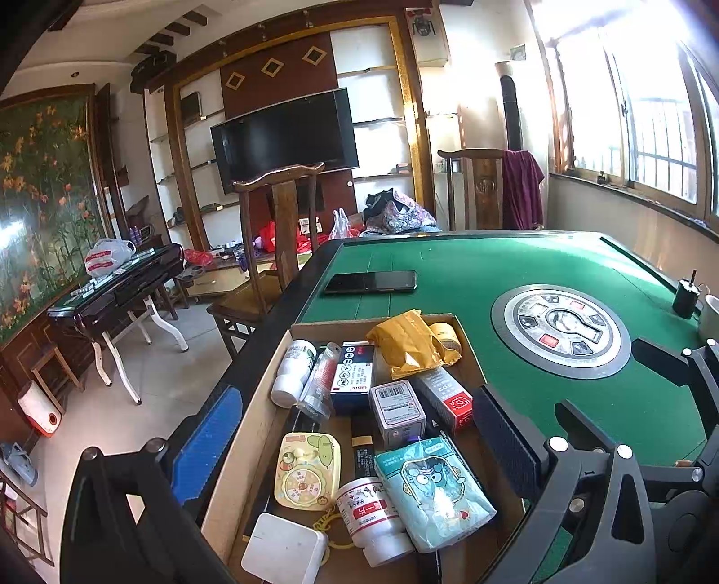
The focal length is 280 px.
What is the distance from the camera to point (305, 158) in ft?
6.36

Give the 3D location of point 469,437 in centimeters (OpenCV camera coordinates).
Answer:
(9.4, 11.1, 19.8)

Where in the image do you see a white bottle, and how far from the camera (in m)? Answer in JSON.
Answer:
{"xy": [292, 373], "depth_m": 0.261}

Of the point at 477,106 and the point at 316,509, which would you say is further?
the point at 477,106

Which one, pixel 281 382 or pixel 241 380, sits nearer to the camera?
pixel 281 382

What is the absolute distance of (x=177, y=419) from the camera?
3.711 ft

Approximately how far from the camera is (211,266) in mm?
2191

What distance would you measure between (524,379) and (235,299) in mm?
1149

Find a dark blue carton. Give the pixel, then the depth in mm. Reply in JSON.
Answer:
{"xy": [353, 371], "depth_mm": 243}

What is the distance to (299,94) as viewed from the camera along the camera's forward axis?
5.685 ft

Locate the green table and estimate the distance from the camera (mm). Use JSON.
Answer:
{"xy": [517, 274], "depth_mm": 446}

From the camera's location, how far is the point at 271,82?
168.5cm

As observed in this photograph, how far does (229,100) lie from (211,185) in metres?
0.85

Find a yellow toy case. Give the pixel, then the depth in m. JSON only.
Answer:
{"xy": [308, 470], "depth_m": 0.169}

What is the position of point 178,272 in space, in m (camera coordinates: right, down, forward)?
(-1.104, -0.193, 1.447)

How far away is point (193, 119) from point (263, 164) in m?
1.01

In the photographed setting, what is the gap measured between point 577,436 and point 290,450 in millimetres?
186

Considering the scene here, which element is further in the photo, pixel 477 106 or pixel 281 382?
pixel 477 106

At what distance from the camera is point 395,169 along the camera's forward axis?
2022 mm

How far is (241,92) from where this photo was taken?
68.23 inches

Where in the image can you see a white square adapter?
(283, 550)

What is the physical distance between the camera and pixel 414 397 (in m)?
0.21

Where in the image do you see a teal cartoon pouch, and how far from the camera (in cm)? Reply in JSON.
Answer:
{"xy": [434, 490], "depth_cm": 13.4}
